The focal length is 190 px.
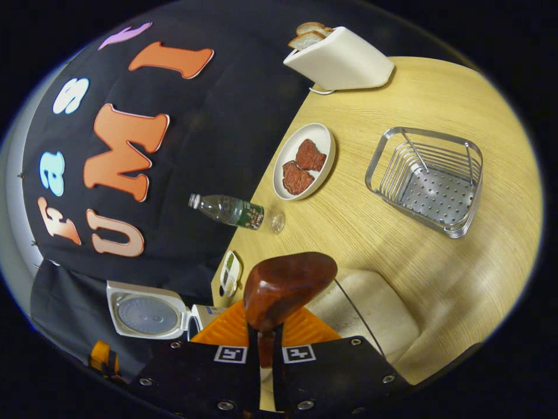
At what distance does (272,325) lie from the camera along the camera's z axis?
8.5 centimetres

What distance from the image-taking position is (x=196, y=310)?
0.371 meters

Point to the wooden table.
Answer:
(447, 99)

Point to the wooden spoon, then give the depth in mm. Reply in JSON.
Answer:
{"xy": [288, 284], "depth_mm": 70}

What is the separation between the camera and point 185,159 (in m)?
0.597

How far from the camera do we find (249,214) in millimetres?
401

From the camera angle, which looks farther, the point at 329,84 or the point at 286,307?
the point at 329,84

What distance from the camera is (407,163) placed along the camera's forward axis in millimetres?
214

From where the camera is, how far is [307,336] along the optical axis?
3.18 inches

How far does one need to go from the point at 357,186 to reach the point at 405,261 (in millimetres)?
163

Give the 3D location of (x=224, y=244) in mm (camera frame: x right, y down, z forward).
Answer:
(-268, 195, 892)

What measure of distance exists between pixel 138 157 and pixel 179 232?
1.363 feet

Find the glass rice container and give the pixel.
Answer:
(372,312)

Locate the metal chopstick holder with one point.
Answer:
(428,180)

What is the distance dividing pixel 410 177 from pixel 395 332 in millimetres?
224

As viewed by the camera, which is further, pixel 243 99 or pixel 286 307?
pixel 243 99

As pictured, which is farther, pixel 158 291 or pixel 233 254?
pixel 233 254

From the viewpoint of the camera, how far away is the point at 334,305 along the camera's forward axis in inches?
8.67

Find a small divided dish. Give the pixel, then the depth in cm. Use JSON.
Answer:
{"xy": [230, 274], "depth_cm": 64.3}

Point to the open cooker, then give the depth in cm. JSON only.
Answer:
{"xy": [149, 302], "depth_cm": 37.8}

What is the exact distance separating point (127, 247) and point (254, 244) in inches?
25.87

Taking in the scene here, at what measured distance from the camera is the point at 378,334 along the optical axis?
0.152m

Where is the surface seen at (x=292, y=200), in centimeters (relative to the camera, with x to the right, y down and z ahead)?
(3.3, -2.5, 46.4)
